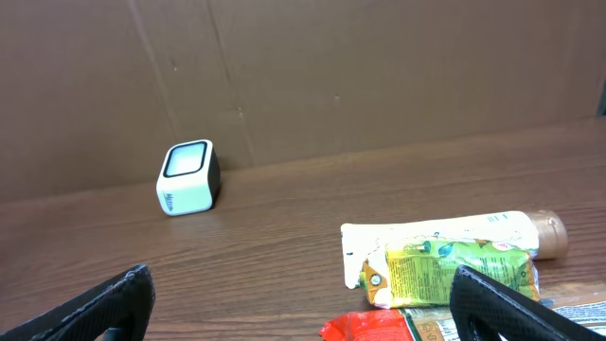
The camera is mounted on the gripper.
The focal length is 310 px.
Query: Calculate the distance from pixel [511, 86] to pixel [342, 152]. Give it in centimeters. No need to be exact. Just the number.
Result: 33
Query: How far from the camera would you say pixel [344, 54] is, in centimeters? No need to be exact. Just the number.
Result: 54
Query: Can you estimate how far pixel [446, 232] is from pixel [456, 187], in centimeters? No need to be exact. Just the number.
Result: 16
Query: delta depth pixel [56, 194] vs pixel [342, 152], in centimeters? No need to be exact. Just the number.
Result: 10
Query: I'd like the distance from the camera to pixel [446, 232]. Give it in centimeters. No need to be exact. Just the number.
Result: 31
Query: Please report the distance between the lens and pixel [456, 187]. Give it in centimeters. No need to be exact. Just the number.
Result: 45
